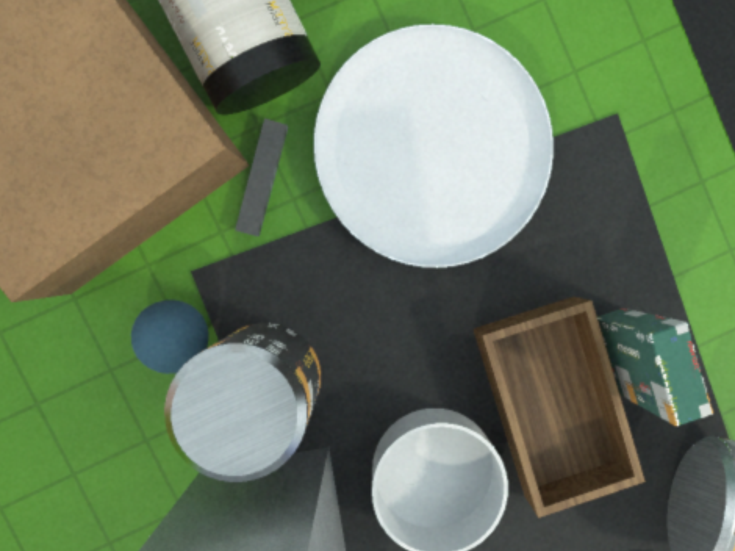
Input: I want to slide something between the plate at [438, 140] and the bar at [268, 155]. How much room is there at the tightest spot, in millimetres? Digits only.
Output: 19
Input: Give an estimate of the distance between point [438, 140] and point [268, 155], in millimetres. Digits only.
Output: 102
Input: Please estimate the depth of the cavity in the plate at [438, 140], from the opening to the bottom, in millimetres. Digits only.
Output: 13
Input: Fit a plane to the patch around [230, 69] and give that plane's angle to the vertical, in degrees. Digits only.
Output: 65
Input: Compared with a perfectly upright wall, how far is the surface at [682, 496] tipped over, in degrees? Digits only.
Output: 0
